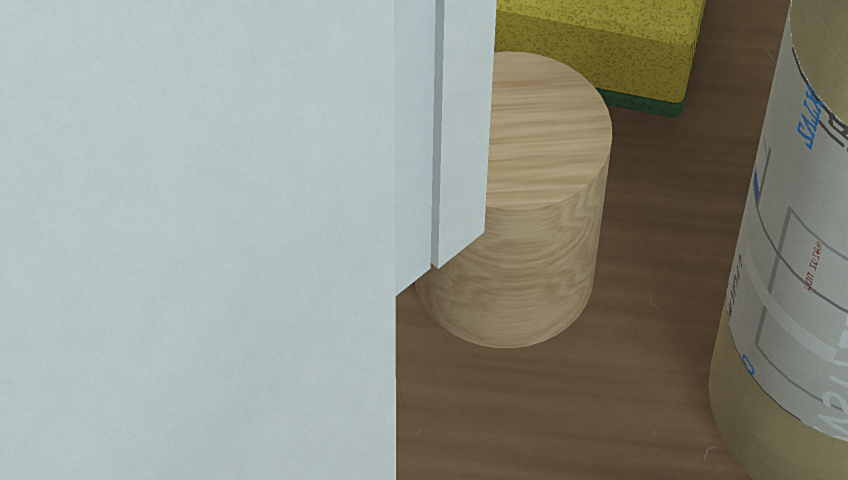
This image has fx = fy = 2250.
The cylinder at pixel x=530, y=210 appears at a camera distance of fifty-five centimetres.
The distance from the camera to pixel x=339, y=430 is thirty-seven centimetres.
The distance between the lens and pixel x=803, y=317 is fifty-one centimetres.
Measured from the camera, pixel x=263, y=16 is twenty-seven centimetres away.
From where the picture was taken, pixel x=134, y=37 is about twenty-five centimetres away.
